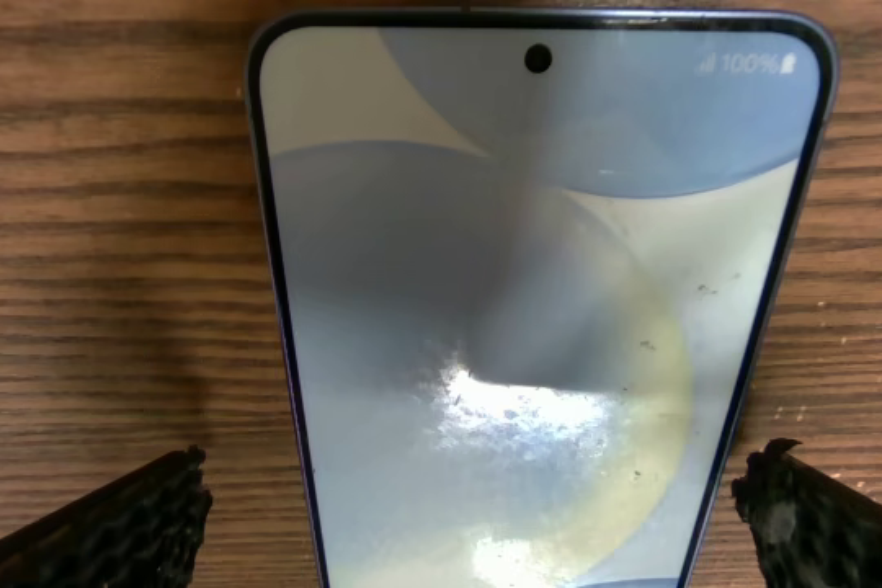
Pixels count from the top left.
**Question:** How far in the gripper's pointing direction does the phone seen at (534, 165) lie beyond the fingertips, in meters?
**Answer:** 0.005 meters.

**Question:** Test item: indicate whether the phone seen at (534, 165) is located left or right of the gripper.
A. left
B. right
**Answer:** B.

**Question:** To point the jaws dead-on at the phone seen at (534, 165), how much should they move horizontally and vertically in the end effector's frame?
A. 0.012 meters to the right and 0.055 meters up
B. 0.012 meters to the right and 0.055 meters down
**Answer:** A.

